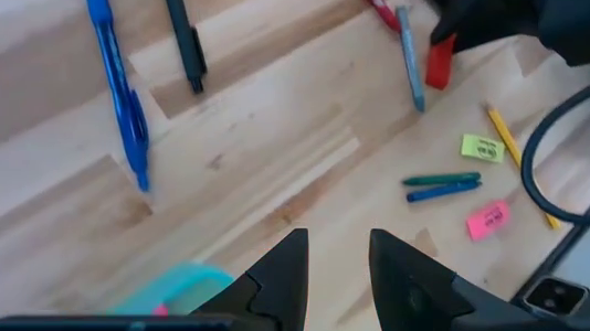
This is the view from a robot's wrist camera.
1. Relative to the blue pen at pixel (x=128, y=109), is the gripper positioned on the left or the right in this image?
right
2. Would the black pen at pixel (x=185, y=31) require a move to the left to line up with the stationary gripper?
no
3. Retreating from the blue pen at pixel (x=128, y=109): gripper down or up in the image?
down
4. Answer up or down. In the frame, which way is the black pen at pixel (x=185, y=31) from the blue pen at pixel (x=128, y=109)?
up
